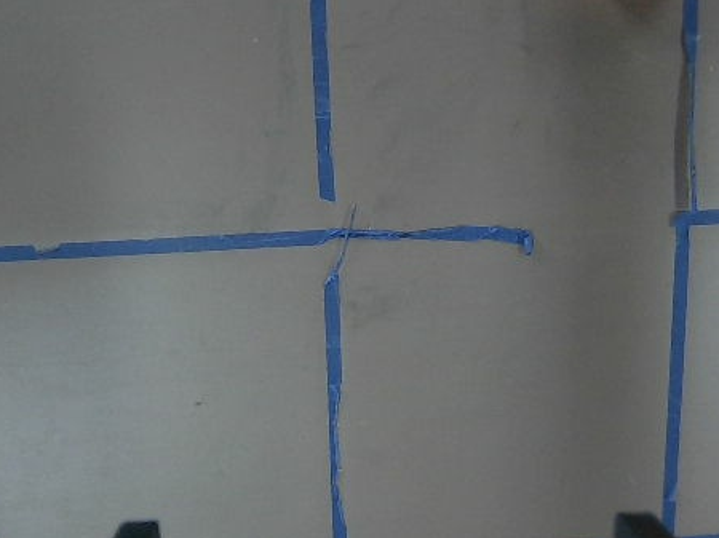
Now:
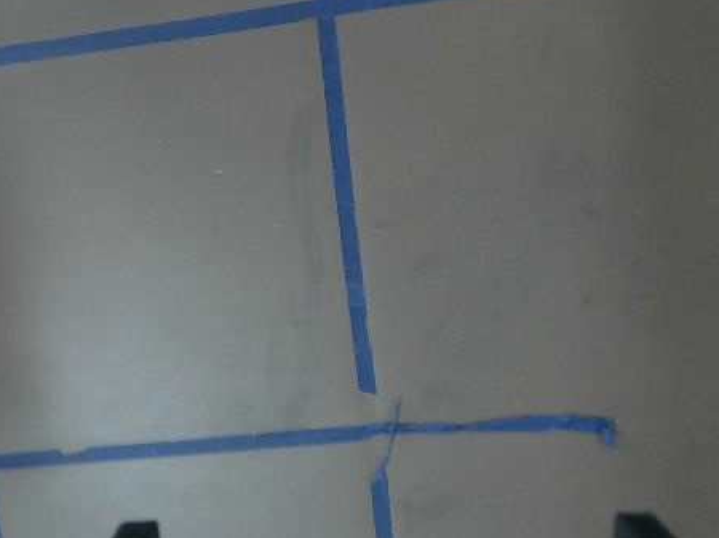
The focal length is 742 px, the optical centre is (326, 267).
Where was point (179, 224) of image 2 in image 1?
[166, 32]
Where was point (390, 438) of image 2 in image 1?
[344, 242]
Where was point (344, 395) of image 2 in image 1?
[306, 201]
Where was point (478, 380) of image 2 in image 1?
[423, 192]
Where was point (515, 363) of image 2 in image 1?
[455, 178]
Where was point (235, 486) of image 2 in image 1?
[201, 284]
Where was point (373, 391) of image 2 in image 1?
[331, 199]
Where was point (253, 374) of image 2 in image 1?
[224, 178]
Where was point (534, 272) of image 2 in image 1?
[476, 97]
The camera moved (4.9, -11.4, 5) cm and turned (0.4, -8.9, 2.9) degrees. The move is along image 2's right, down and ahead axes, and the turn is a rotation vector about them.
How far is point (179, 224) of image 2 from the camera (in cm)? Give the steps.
In image 1: (166, 32)
Lens distortion: small
With the camera's turn undone = (166, 32) rotated by (-0.4, 8.9, -2.9) degrees = (273, 48)
Parallax in y = 48 - 224 = -176 px
Pixels from centre = 48 - 267 = -219 px
Depth = (focal length × move down - pixels from centre × move ahead) / parallax = (742 × (-11.4) - (-219) × 5) / (-176) = (-8458.8 - (-1095)) / (-176) = -7363.8 / (-176) = 41.8 cm
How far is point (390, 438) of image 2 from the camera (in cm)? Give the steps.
In image 1: (344, 242)
Lens distortion: small
With the camera's turn undone = (344, 242) rotated by (-0.4, 8.9, -2.9) degrees = (459, 243)
Parallax in y = 243 - 438 = -195 px
Pixels from centre = 243 - 267 = -24 px
Depth = (focal length × move down - pixels from centre × move ahead) / parallax = (742 × (-11.4) - (-24) × 5) / (-195) = (-8458.8 - (-120)) / (-195) = -8338.8 / (-195) = 42.8 cm
